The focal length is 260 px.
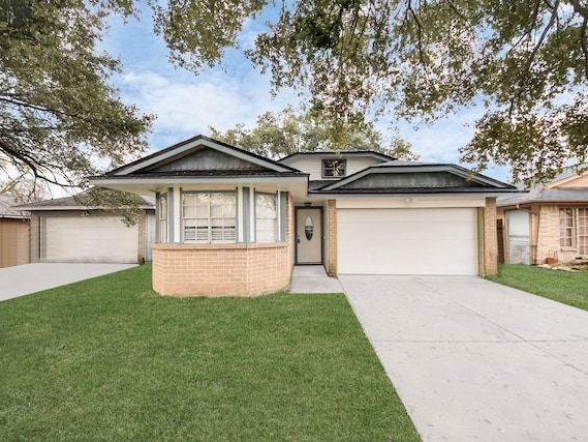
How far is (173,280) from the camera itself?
701 centimetres

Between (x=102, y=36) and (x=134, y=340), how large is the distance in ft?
28.6

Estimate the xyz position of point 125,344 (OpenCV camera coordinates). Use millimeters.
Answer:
(-2707, 1978, 4287)

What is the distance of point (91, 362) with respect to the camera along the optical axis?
147 inches

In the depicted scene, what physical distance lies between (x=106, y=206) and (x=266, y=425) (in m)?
9.78

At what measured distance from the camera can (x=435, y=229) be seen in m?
9.42

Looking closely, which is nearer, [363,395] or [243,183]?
[363,395]

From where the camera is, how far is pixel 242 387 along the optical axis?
122 inches

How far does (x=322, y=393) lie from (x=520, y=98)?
6.62 metres

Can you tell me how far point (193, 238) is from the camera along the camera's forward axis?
708cm

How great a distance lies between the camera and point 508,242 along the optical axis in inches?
521

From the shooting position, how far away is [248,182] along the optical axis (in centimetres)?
670

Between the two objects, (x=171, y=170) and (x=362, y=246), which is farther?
(x=362, y=246)

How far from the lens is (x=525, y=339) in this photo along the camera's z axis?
433 cm

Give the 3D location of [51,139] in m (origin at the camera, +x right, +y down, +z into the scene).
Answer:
(-7.51, -2.53, 8.30)

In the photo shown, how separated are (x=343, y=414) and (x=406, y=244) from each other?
7.88 metres

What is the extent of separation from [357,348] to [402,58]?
6182 mm

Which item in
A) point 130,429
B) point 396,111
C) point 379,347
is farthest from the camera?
point 396,111

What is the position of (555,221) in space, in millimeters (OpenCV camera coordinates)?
(11947, 1, 11749)

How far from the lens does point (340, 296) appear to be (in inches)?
271

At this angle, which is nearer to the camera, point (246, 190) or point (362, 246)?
point (246, 190)

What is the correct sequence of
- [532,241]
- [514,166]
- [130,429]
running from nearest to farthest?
[130,429]
[514,166]
[532,241]

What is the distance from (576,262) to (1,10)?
63.8ft
